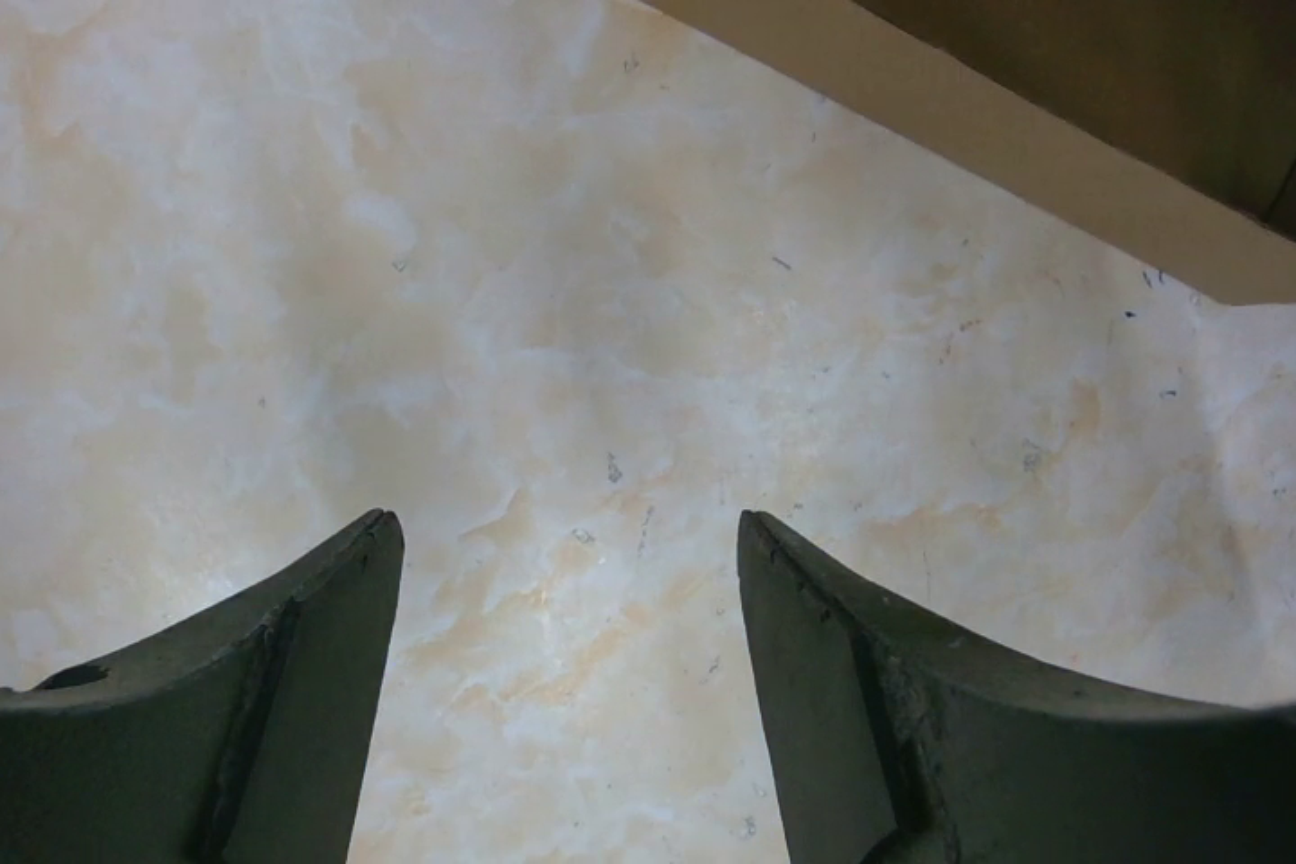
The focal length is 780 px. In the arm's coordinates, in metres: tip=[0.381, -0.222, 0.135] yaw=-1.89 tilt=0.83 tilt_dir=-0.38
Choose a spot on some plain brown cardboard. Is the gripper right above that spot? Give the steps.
Plain brown cardboard: pixel (1235, 144)
Spot straight below the gripper: (547, 474)
Offset right in the picture ≈ 0.247 m
Offset up in the picture ≈ 0.116 m
Picture right, in the arm's axes = (cos(yaw), sin(yaw)) = (cos(-1.89), sin(-1.89)) = (-0.314, -0.949)
Picture up, in the arm's axes = (-sin(yaw), cos(yaw)) = (0.949, -0.314)
Move = offset right × picture right + offset up × picture up = 0.247 × (-0.314, -0.949) + 0.116 × (0.949, -0.314) = (0.033, -0.271) m
Goal = tip + move = (0.381, -0.222) + (0.033, -0.271) = (0.414, -0.493) m
Length of the move = √(0.033² + (-0.271)²) = 0.273 m
Lined up (within 0.02 m)? 0.273 ≥ 0.02, so no
